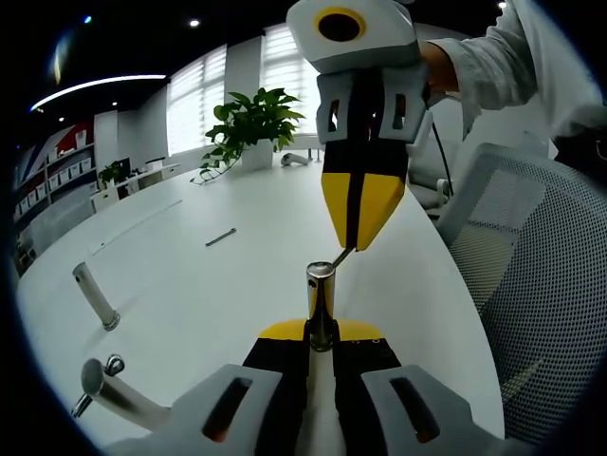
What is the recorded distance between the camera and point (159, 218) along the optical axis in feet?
1.07

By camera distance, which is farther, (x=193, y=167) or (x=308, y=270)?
(x=193, y=167)

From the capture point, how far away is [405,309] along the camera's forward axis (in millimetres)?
139

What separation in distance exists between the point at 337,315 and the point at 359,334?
0.186 ft

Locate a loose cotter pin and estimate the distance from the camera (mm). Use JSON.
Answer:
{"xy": [221, 237], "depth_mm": 247}

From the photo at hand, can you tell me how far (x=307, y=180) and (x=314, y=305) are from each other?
486mm

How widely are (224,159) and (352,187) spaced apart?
2.250 ft

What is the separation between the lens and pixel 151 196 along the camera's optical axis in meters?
0.54

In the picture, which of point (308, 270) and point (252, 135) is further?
point (252, 135)

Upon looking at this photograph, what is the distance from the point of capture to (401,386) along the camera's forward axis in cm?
4.8

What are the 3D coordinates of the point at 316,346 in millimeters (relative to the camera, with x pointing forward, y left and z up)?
(110, 1, -71)

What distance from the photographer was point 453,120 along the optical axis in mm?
1590

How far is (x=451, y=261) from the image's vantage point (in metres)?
0.19

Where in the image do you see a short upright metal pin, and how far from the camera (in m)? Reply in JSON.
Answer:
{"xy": [319, 297], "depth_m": 0.094}

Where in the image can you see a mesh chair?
(540, 285)

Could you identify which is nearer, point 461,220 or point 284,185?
point 461,220

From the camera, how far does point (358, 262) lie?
0.656 feet

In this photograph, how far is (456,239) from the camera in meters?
0.23

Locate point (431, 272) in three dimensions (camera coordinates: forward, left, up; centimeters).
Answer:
(17.8, -11.4, -4.2)

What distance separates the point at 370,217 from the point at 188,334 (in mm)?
153
